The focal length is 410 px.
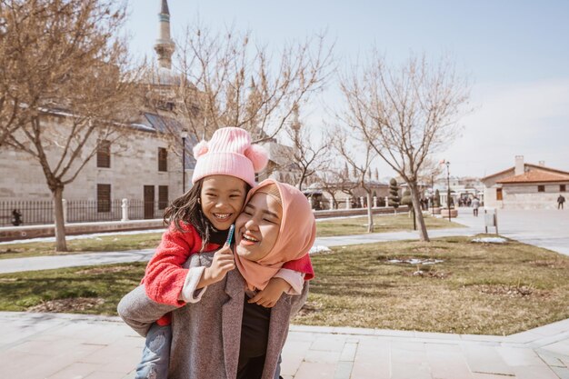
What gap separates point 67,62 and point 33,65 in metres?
0.82

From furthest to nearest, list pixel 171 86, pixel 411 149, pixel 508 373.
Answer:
pixel 411 149 → pixel 171 86 → pixel 508 373

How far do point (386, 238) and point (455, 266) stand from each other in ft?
24.9

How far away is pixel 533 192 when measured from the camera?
49.7m

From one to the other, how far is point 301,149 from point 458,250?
386 inches

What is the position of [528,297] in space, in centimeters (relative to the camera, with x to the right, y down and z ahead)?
(414, 183, 696)

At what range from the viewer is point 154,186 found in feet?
113

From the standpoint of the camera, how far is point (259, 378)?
1866mm

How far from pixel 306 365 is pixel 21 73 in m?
7.99

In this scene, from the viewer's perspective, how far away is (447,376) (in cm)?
371

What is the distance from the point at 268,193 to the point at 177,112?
12.3 m

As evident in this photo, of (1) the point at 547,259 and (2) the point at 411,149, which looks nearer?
(1) the point at 547,259

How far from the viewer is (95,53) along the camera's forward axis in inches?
401

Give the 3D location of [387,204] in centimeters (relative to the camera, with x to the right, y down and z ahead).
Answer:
(1282, 192, 5103)

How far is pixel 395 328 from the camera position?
529cm

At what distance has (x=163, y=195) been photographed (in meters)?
35.5

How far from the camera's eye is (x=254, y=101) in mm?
10953

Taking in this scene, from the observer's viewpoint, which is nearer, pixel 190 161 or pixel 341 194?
pixel 190 161

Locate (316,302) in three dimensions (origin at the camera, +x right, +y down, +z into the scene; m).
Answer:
(0.53, 1.86, 6.77)

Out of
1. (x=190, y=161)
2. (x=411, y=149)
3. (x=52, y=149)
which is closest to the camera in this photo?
(x=411, y=149)

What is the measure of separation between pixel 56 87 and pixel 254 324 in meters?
9.75

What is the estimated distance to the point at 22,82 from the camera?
8.33 metres
